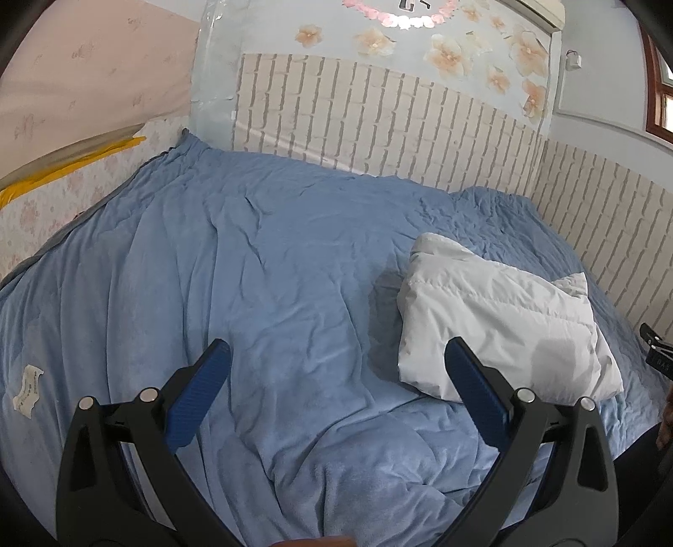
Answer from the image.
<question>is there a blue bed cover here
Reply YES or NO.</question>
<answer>YES</answer>
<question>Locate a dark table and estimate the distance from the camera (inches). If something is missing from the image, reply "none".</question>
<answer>none</answer>
